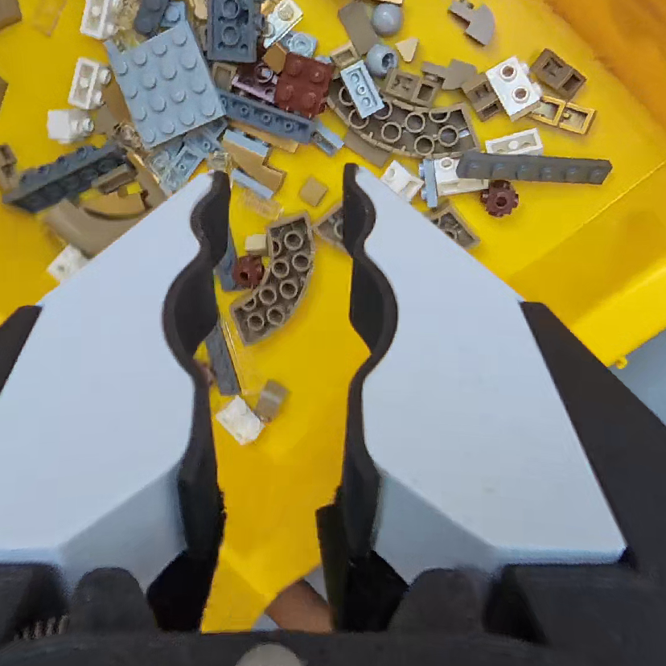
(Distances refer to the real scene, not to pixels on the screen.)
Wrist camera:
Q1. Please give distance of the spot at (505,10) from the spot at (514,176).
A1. About 2.0 inches apart.

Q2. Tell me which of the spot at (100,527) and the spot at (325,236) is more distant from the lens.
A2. The spot at (325,236) is further away.

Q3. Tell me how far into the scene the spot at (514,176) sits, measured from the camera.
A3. Somewhere near 7.8 inches.

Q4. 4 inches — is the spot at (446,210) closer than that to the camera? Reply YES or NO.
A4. NO.

